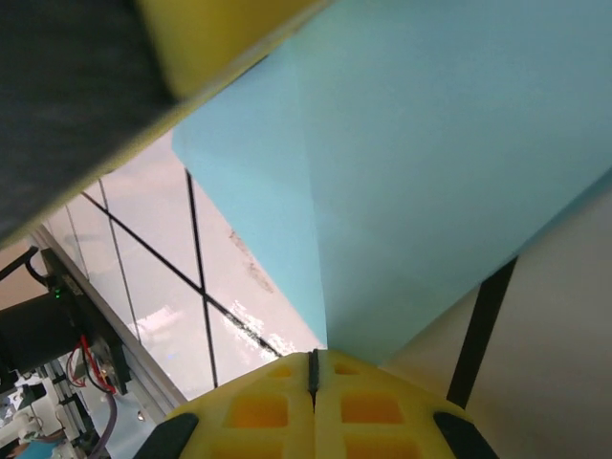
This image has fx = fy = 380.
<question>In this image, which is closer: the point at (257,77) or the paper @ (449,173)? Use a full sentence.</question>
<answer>The point at (257,77) and the paper @ (449,173) differ in depth, and the closer of them is the paper @ (449,173).</answer>
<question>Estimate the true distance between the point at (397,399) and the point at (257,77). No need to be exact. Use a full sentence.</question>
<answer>The Euclidean distance from the point at (397,399) to the point at (257,77) measures 3 in.</answer>
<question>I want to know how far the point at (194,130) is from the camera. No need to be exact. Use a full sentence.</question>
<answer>The camera is separated from the point at (194,130) by 5 in.</answer>
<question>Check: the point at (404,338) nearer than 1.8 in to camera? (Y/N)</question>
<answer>N</answer>
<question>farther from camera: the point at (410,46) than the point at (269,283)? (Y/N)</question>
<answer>N</answer>
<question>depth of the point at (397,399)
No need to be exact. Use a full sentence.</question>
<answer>The distance between the lens and the point at (397,399) is 3 in.</answer>
